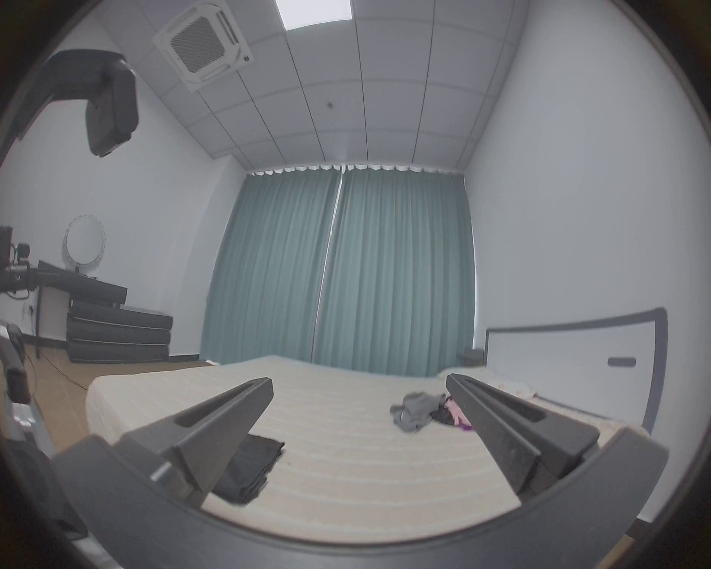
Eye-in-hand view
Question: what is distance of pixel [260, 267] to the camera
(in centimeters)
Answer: 223.1 cm from the camera.

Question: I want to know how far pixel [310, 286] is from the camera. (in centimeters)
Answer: Depth: 210.1 cm.

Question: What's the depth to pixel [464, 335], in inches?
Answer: It's roughly 72.2 in from the lens.

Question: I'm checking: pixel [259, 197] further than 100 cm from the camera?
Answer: yes

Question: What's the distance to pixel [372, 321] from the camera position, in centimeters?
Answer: The depth is 195.5 cm.

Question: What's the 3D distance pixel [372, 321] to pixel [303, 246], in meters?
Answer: The distance is about 1.183 m.

